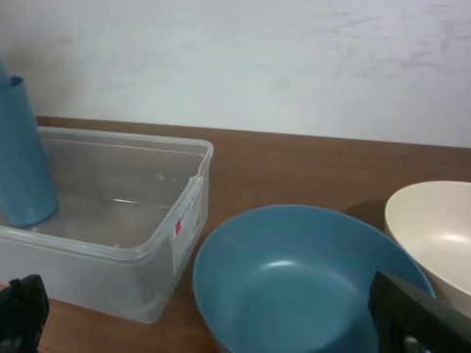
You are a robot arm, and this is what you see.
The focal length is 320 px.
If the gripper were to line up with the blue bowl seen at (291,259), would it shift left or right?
Right.
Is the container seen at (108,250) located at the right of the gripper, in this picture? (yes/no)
No.
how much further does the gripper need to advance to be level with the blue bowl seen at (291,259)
Roughly 179 mm.
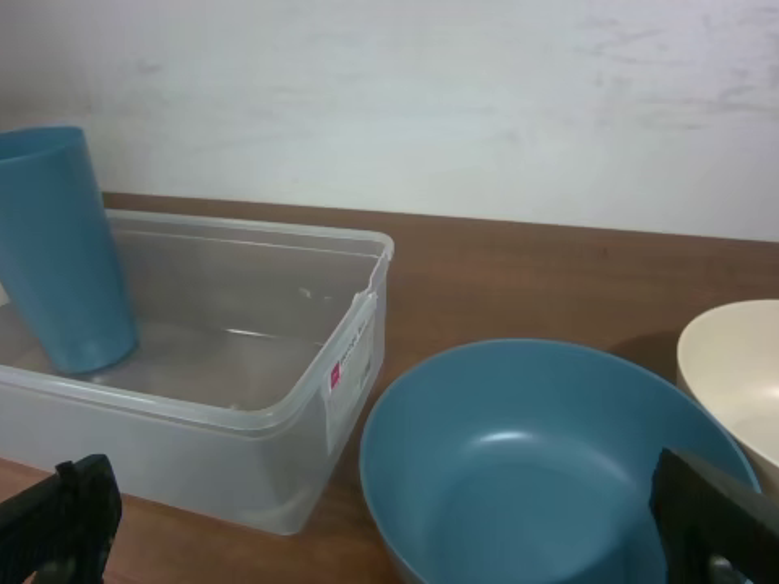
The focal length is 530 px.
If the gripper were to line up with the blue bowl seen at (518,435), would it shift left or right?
Right.
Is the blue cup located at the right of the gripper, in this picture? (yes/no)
No.
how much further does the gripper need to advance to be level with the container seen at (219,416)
Roughly 110 mm.
